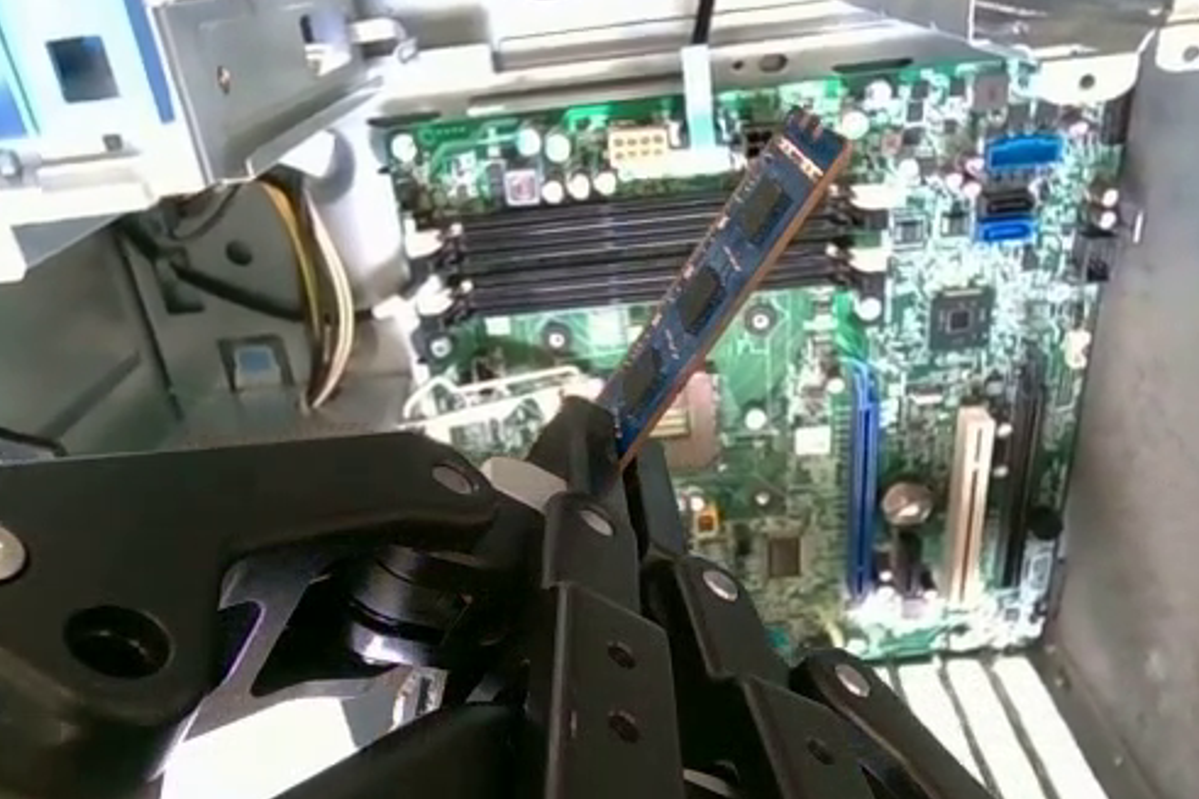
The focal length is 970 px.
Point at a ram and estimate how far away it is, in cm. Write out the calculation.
Pixel: (728, 269)
Edge pixels: (613, 415), (825, 128)
Apparent size = √((825 − 613)² + (415 − 128)²) = 357 px
Actual size ≈ 5.3 cm
Depth = focal length × actual size / apparent size = 970 × 5.3 / 357 = 14.4 cm
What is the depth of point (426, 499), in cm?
10.4
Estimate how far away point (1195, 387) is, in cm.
29.2
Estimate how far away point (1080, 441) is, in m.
0.37
